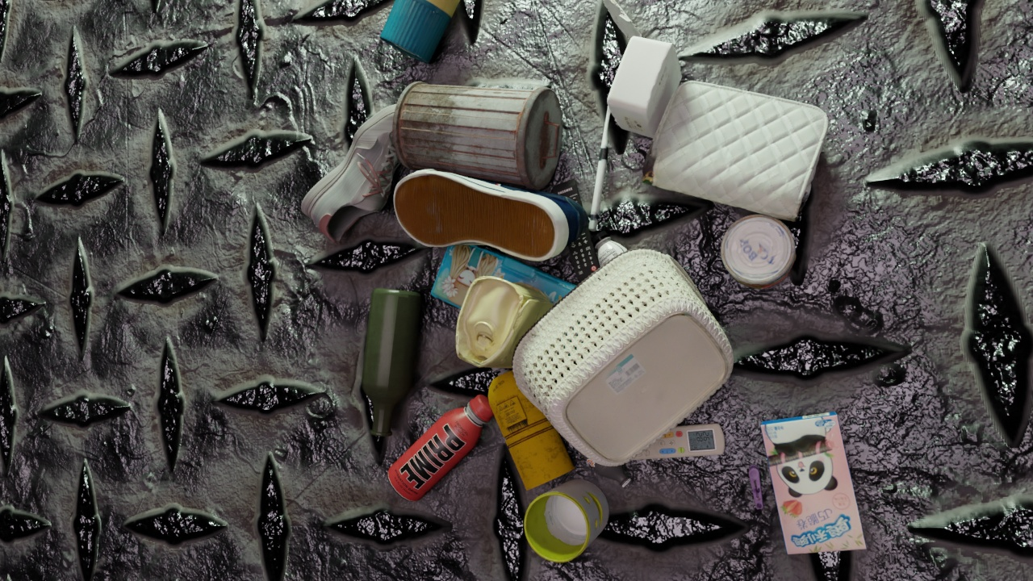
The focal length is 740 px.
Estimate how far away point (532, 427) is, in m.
0.94
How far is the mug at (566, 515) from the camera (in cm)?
92.9
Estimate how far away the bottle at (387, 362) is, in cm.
105.4
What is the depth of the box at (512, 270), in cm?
101.2
